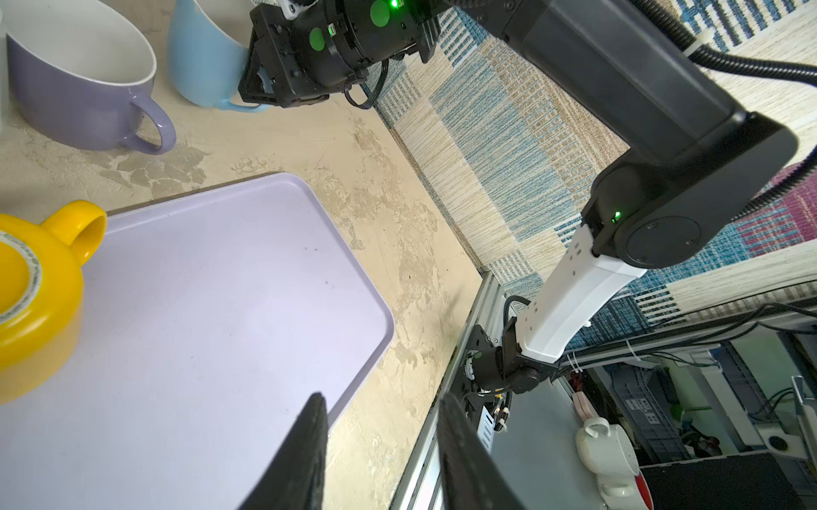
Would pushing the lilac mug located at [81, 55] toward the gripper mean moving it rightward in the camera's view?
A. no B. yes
B.
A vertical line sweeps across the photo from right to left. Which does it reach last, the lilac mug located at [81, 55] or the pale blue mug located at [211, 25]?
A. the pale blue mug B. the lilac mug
B.
